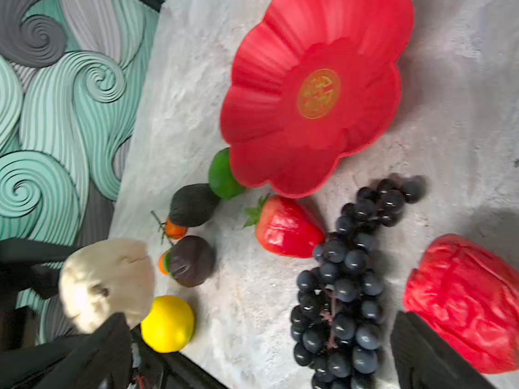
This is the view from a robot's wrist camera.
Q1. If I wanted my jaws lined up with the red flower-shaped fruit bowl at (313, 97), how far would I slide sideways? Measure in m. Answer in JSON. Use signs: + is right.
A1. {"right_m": 0.069}

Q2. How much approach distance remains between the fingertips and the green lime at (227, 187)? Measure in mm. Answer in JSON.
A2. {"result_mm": 280}

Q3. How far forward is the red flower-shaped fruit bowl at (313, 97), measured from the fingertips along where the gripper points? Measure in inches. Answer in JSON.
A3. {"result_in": 12.0}

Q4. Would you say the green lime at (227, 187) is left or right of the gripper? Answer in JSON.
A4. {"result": "left"}

